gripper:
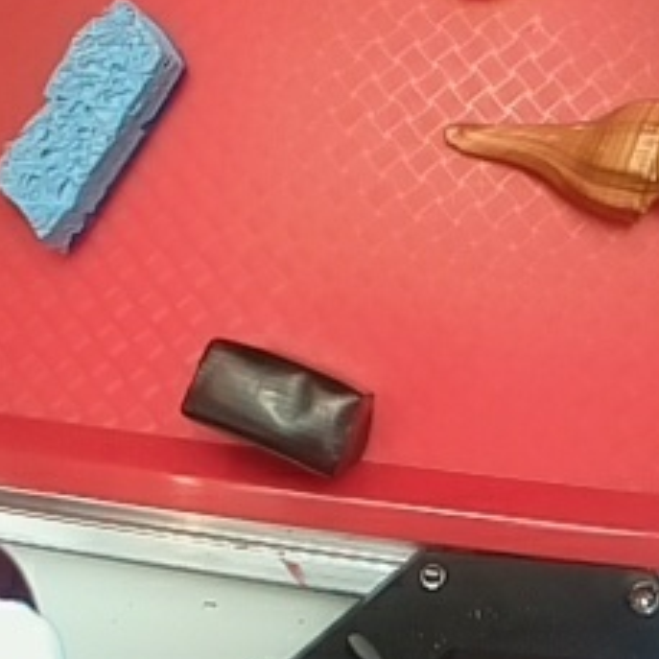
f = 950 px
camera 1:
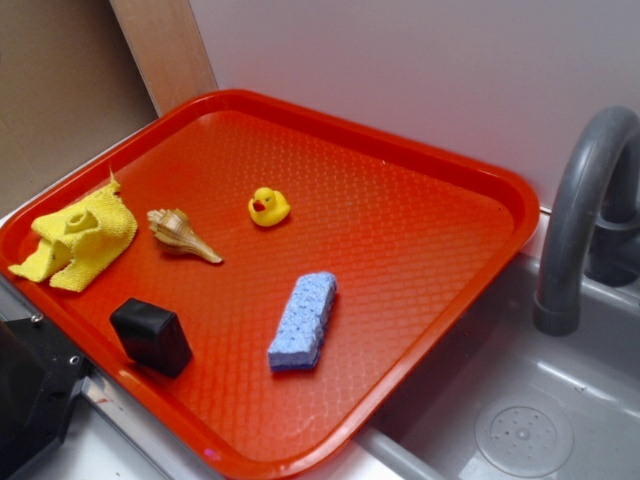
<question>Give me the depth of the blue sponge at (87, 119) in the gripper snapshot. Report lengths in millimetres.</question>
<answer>roughly 271 mm</answer>
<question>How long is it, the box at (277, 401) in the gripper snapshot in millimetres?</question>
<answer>roughly 47 mm</answer>
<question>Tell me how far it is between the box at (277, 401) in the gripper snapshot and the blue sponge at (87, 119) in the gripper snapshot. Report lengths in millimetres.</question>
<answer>roughly 101 mm</answer>
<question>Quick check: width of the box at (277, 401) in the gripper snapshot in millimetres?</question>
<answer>roughly 23 mm</answer>
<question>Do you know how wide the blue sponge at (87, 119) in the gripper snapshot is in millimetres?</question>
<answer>roughly 30 mm</answer>
